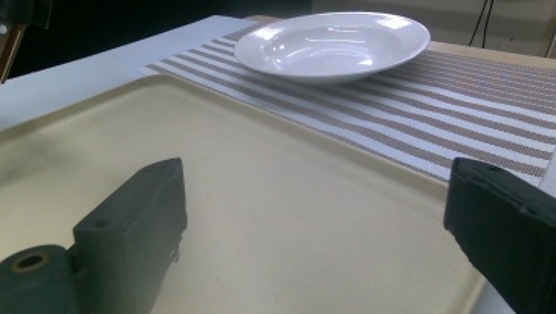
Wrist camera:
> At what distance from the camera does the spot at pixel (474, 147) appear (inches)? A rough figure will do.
9
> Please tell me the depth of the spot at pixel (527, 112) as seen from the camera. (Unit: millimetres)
266
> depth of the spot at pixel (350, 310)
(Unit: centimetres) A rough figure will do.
15
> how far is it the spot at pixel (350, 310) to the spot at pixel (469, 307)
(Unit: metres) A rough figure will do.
0.05
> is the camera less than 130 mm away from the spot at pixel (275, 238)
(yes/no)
no
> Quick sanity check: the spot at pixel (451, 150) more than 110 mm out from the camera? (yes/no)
yes
